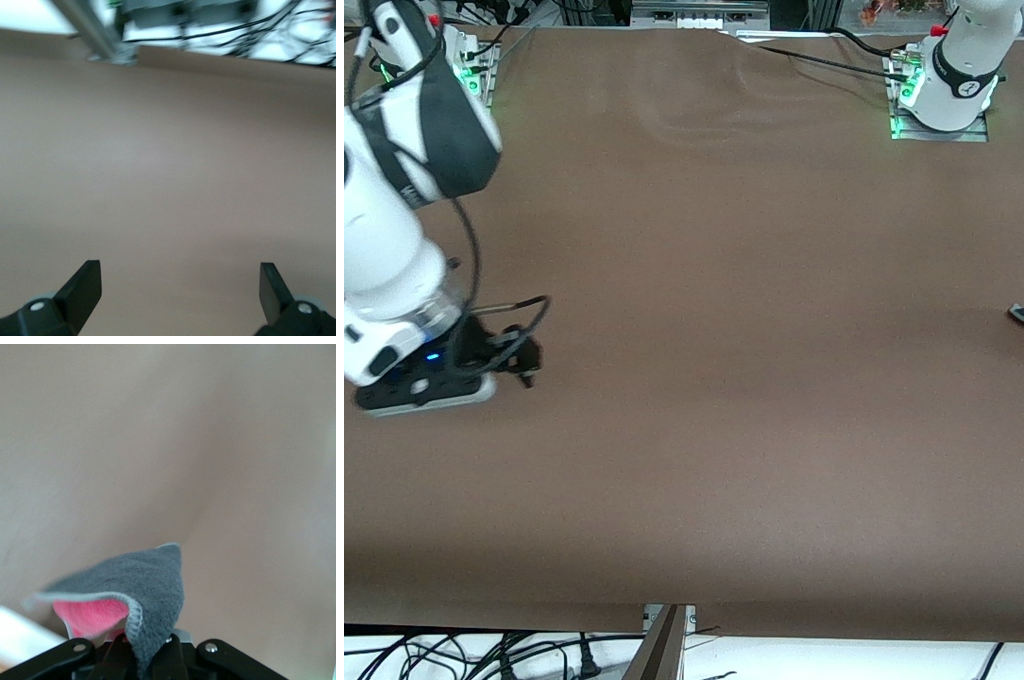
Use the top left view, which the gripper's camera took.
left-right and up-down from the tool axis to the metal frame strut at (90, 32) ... 15.6 cm left, 24.1 cm up.
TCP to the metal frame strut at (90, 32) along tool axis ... 28.1 cm.
